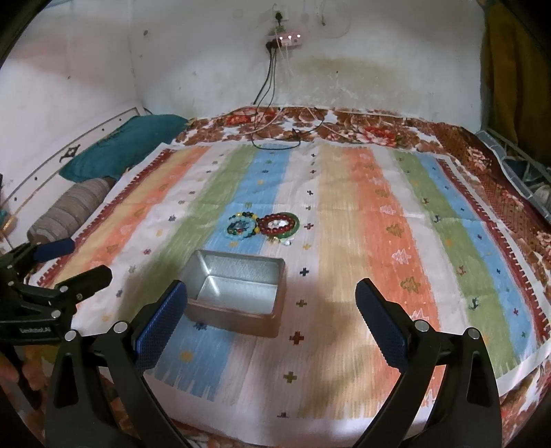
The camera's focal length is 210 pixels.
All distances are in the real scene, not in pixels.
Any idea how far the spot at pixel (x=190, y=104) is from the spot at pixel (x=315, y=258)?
45.9 inches
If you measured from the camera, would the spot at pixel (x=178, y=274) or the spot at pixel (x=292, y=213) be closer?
The spot at pixel (x=178, y=274)
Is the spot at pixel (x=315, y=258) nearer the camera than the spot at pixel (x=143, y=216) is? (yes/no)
Yes
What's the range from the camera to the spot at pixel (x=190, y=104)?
40.6 inches
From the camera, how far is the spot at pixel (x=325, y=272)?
13.4 inches
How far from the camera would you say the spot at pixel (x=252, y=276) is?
12.8 inches
